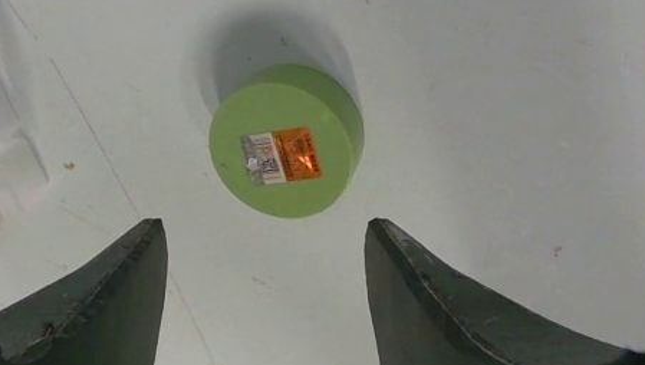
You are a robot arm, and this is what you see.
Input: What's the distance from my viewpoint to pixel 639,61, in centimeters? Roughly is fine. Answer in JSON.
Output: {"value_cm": 18}
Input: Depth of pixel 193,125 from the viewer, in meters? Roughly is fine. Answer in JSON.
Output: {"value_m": 0.22}
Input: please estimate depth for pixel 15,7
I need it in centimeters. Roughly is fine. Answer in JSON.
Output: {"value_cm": 22}
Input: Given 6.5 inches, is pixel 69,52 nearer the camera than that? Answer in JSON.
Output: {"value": false}
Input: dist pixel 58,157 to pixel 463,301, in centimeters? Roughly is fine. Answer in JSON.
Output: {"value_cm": 20}
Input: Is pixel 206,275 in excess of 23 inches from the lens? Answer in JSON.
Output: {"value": false}
